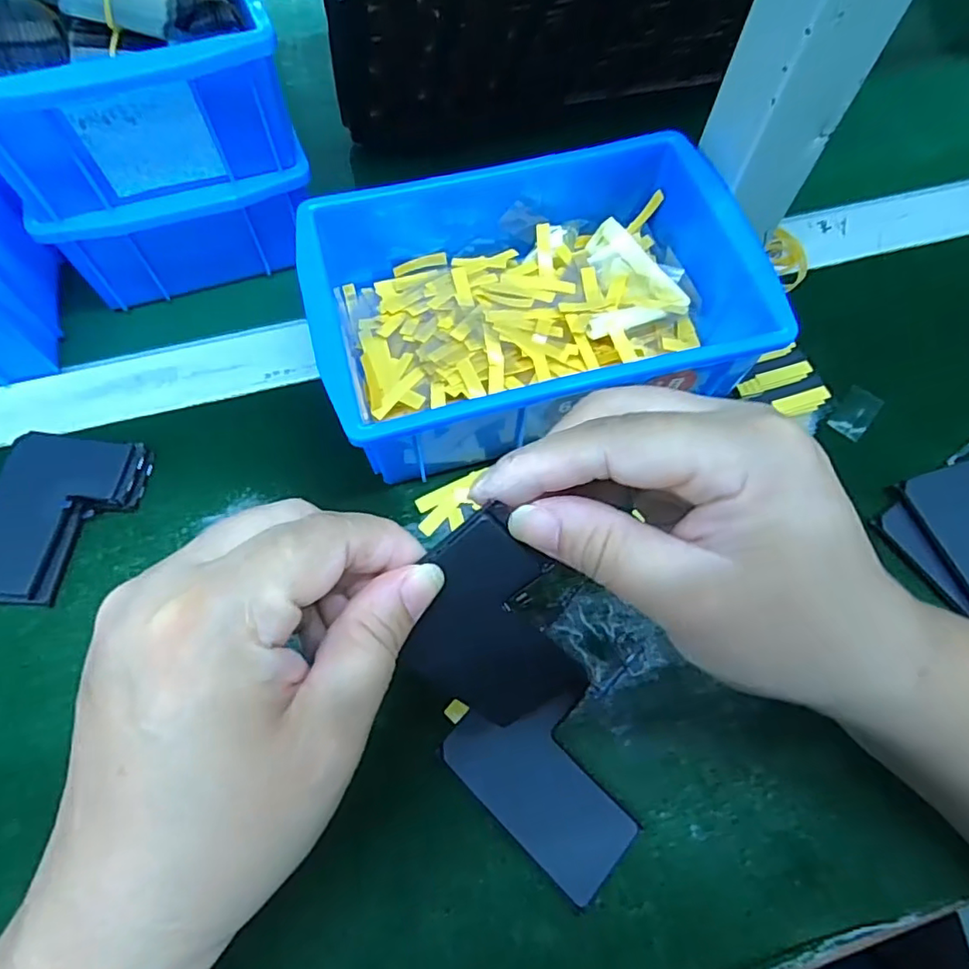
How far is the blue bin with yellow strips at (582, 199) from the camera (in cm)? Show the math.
Endpoints: (315, 363), (763, 245)
True size ≈ 23.0 cm
Size in the image = sqrt((763 - 315)^2 + (363 - 245)^2) = 463 px
Focal length ≈ 580 px
Distance = focal length * true size / size in the image = 580 * 23.0 / 463 = 28.8 cm
